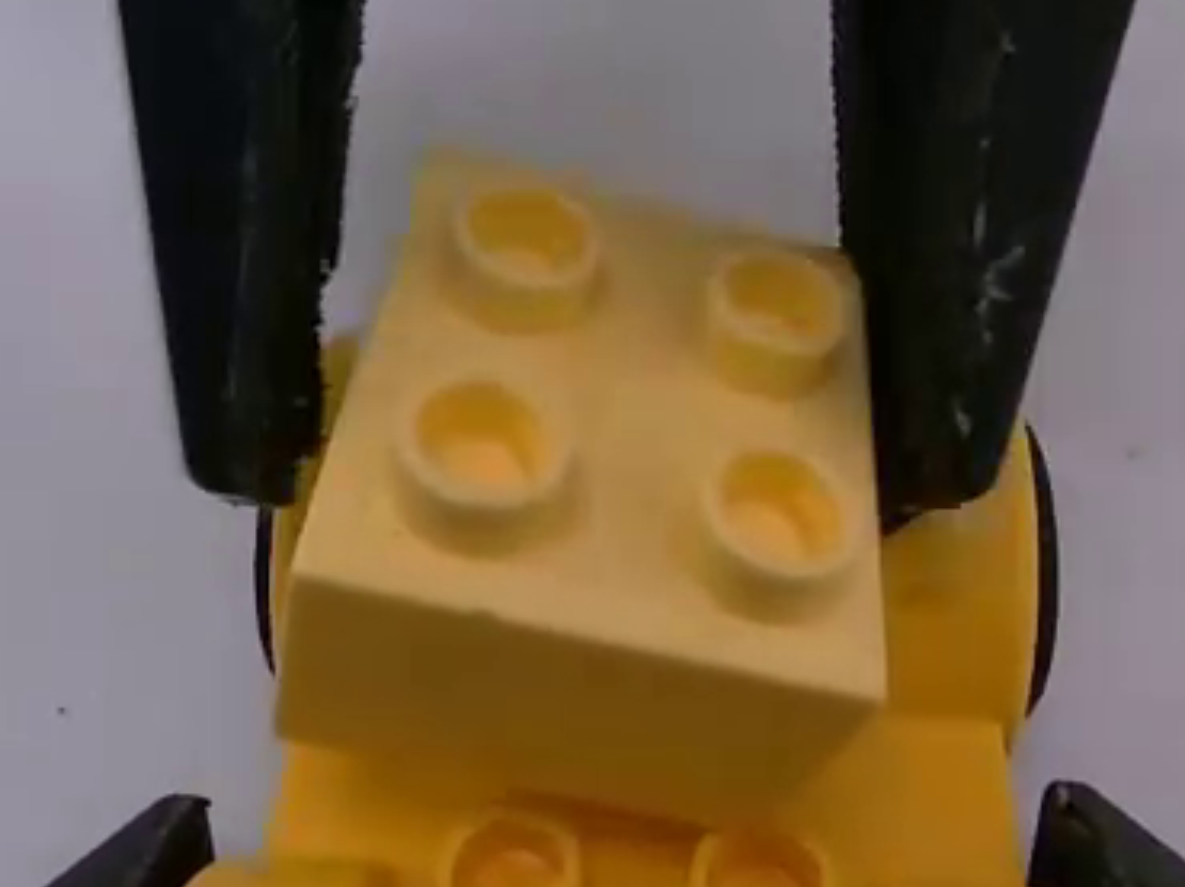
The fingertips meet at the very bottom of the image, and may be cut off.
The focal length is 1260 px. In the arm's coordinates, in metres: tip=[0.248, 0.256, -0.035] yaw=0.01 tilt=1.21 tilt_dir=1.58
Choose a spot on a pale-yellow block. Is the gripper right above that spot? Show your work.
Pale-yellow block: at (616, 424)
Spot straight below the gripper: (627, 862)
Gap right in the picture ≈ 0.000 m
Gap up in the picture ≈ 0.011 m
Picture right, in the arm's axes = (cos(yaw), sin(yaw)) = (cos(0.01), sin(0.01)) = (1.000, 0.010)
Picture up, in the arm's axes = (-sin(yaw), cos(yaw)) = (-0.010, 1.000)
Move = gap right × picture right + gap up × picture up = 0.000 × (1.000, 0.010) + 0.011 × (-0.010, 1.000) = (0.000, 0.011) m
Target = tip + move = (0.248, 0.256) + (0.000, 0.011) = (0.248, 0.267) m
Length of the move = √(0.000² + 0.011²) = 0.011 m
Lined up (within 0.02 m)? 0.011 < 0.02, so yes
